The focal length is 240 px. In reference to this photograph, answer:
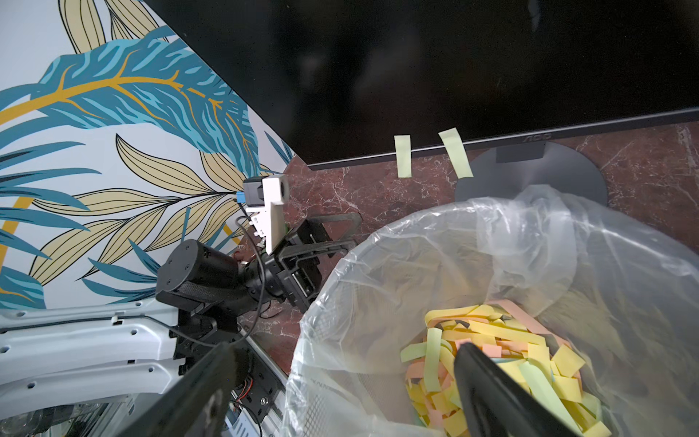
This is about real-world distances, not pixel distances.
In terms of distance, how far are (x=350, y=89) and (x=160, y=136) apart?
1.693 ft

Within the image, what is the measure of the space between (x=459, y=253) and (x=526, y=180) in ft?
0.975

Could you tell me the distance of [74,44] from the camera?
1.405ft

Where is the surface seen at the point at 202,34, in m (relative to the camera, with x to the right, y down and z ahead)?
(-0.136, -0.162, 0.236)

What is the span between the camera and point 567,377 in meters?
0.249

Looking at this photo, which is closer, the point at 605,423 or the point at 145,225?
the point at 605,423

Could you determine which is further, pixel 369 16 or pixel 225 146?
pixel 225 146

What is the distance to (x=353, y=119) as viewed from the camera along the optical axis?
296mm

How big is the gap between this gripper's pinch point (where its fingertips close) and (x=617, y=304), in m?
0.166

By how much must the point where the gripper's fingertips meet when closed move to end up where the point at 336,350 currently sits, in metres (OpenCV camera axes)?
(-0.006, 0.048, 0.095)

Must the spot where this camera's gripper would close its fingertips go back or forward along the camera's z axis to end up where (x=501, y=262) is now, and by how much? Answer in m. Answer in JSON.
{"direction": "forward", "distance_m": 0.069}

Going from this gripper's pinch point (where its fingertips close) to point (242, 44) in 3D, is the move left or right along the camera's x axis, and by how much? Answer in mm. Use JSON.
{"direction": "left", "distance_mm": 98}

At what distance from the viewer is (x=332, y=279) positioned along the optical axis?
0.189 metres

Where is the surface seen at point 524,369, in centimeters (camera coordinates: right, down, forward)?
(19.5, 15.6, 26.4)

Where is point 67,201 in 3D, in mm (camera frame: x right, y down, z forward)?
(-533, -22, 473)

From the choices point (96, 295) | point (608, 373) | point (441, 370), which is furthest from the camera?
point (96, 295)

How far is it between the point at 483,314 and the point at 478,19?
11.11 inches

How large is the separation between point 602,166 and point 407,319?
37.8 centimetres

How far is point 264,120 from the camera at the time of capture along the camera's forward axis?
1.086 ft

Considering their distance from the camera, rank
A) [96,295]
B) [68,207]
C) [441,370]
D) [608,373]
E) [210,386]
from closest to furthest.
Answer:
[210,386]
[608,373]
[441,370]
[68,207]
[96,295]

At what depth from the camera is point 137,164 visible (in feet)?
1.758

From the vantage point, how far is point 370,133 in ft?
1.020

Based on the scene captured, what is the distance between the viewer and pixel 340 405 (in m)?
0.180

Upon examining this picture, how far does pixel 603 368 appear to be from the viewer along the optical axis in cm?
18.5

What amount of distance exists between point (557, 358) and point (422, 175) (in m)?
0.343

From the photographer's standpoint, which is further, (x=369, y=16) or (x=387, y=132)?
(x=387, y=132)

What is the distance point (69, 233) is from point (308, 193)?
0.491 m
